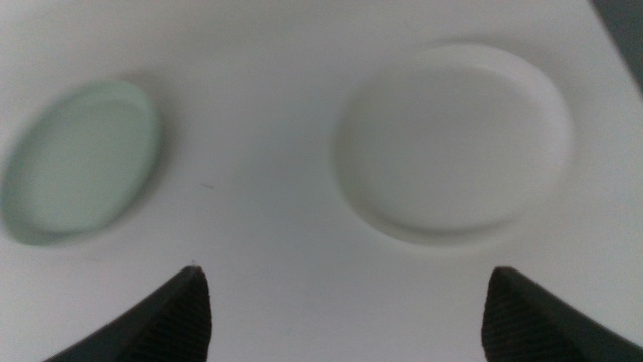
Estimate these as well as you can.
The camera sees the white bowl near 457,141 at a depth of 374 millimeters.
Seen from the camera, point 574,78 lies at a depth of 368 millimeters.
The image puts point 197,132 at a depth of 449 millimeters.
The 3D distance between point 56,16 and the white bowl near 457,141 comes to 515 millimeters.
In camera coordinates, point 600,132 has a depth of 347 millimeters.
Of the two, point 243,71 and point 613,245, the one nearest the camera is point 613,245.
